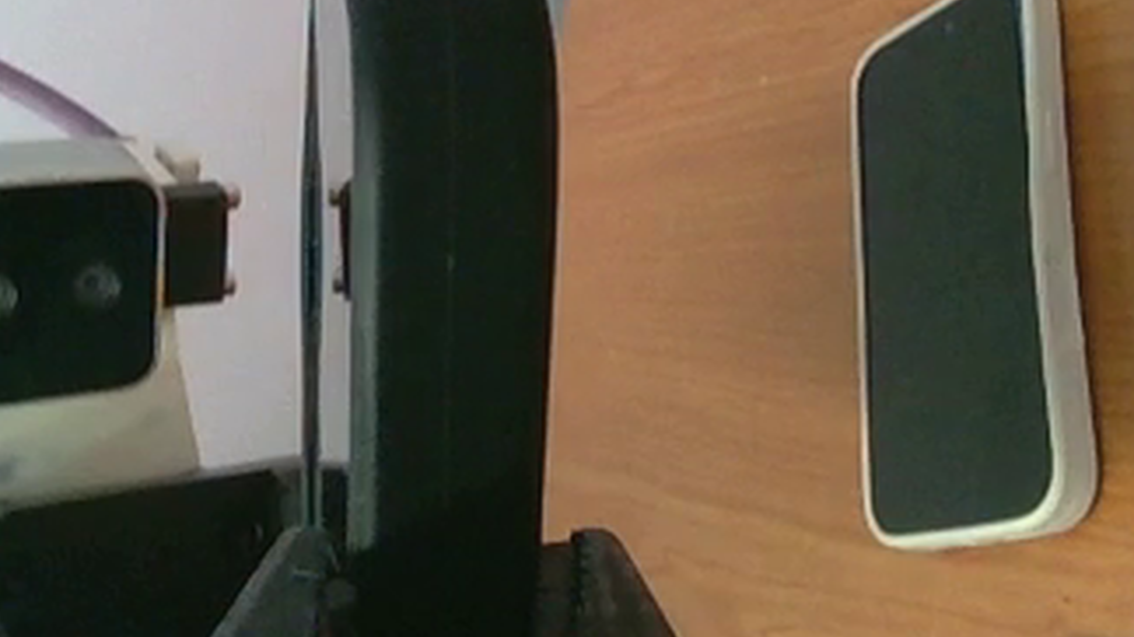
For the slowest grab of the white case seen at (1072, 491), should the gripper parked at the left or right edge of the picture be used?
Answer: Left.
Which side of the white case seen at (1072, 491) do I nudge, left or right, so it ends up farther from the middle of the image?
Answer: Left.
